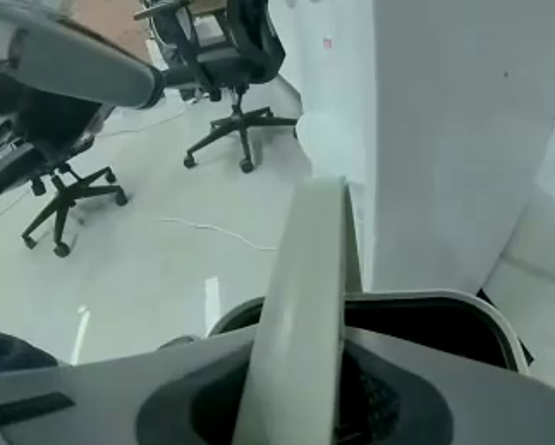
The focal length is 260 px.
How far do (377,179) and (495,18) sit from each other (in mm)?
178

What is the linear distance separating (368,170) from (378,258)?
123 mm

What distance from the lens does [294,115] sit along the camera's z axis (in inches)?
63.53

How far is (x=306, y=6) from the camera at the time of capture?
10.85 inches

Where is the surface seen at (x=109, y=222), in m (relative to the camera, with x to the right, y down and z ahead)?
(-0.822, 0.013, 1.168)

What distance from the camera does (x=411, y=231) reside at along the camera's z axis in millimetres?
279

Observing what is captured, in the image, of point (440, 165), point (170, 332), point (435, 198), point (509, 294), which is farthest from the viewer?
point (170, 332)

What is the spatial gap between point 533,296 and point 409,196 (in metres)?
0.366

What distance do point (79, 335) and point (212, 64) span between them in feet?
3.788

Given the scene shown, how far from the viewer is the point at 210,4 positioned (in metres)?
2.378

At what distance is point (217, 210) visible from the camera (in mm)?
1068

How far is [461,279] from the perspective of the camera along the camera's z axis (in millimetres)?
398

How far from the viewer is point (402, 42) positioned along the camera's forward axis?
0.144 metres

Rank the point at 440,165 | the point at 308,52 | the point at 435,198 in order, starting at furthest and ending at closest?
the point at 308,52 → the point at 435,198 → the point at 440,165

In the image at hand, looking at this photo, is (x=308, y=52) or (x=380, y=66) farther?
(x=308, y=52)

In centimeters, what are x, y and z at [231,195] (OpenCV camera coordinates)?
(-20.3, -11.8, 112.1)

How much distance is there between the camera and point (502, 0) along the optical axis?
0.390 feet

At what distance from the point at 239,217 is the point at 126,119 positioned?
7.781 feet

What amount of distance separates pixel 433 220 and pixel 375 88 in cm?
18.2

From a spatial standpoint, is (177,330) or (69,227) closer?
(177,330)

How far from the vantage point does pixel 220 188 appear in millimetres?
1179

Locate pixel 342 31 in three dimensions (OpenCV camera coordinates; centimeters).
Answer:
(7.3, -22.1, 24.8)

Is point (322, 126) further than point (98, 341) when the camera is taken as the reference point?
No
